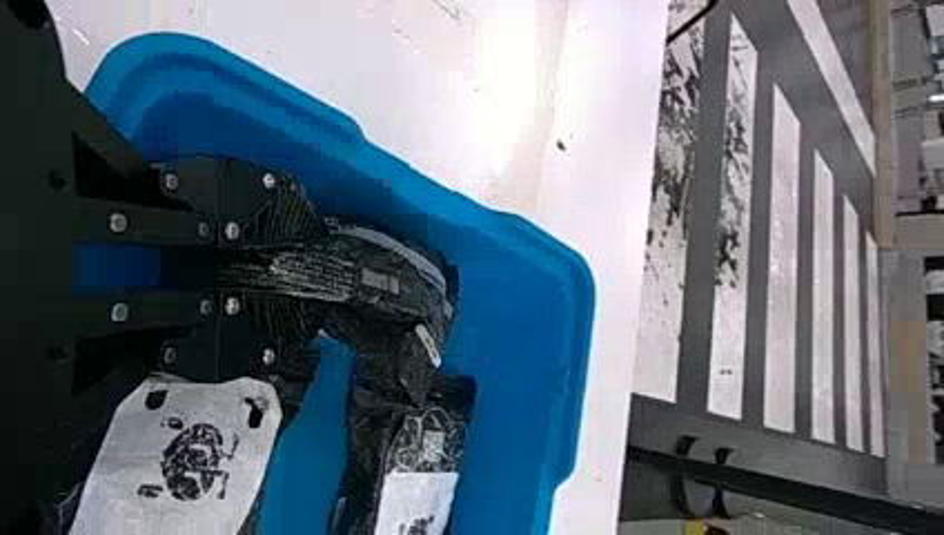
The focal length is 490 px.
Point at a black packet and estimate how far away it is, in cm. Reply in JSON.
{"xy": [404, 438], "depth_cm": 22.6}
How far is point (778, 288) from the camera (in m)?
2.94
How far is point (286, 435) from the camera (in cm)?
22.5
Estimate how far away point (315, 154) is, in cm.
18.3
